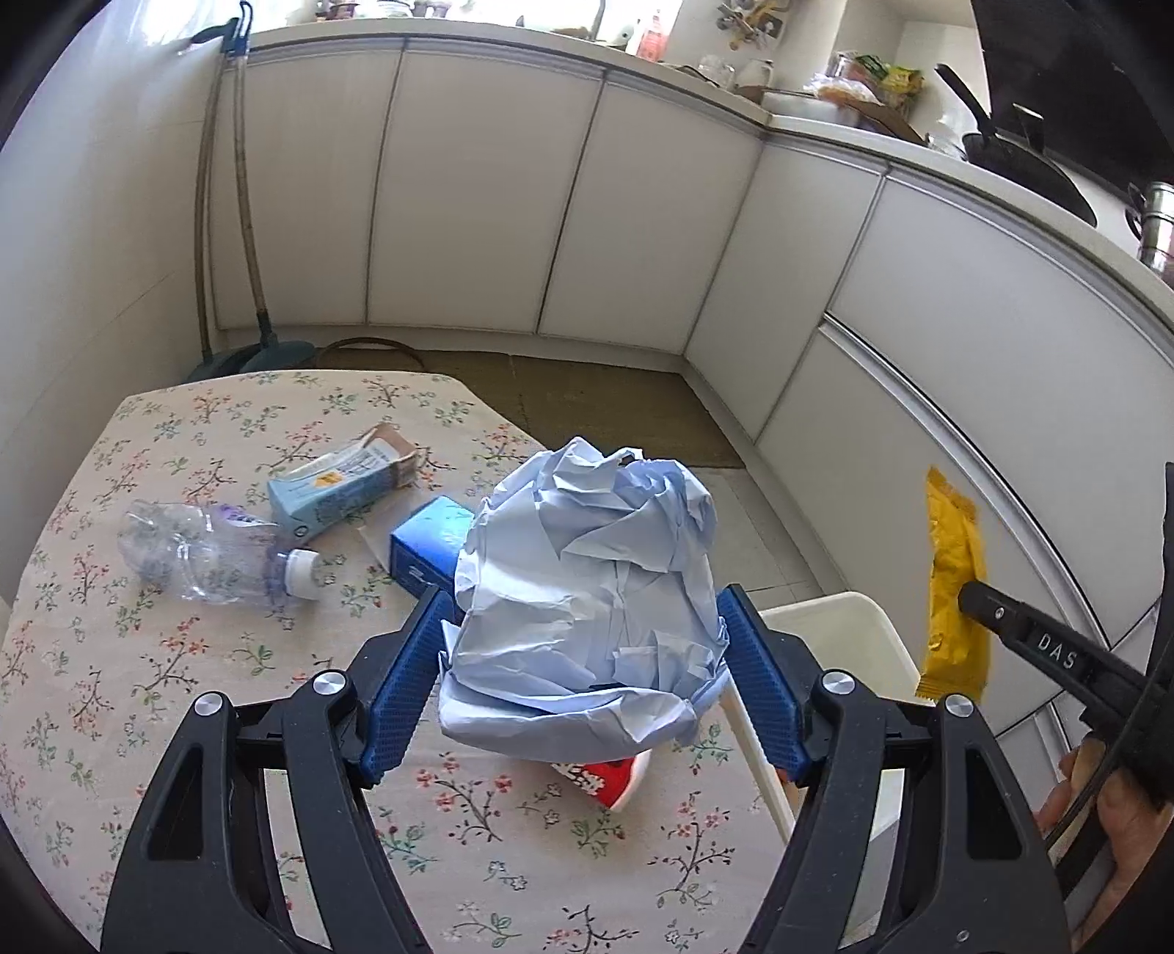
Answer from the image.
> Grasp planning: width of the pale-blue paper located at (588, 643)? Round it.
7 cm
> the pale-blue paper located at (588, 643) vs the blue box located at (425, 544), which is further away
the blue box
